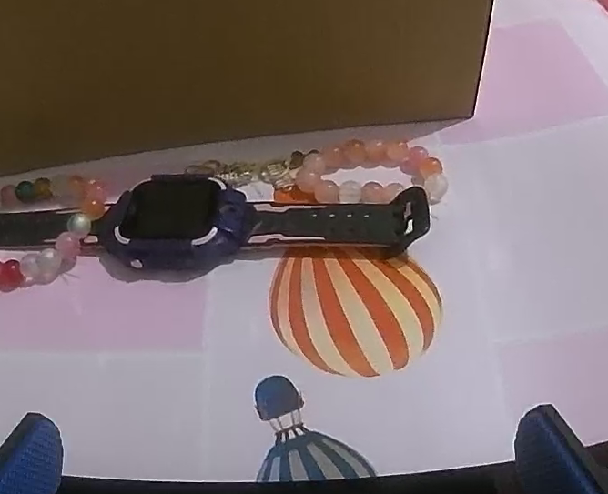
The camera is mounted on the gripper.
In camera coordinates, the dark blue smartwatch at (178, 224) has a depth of 8 in.
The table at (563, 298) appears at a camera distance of 7 in.
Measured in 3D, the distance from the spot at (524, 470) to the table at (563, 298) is 4 in.
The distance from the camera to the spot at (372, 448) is 7 in.
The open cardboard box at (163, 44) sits 8 in from the camera.
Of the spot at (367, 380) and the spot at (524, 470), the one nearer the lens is the spot at (524, 470).
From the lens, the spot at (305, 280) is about 8 in away.
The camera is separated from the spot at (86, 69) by 8 in.
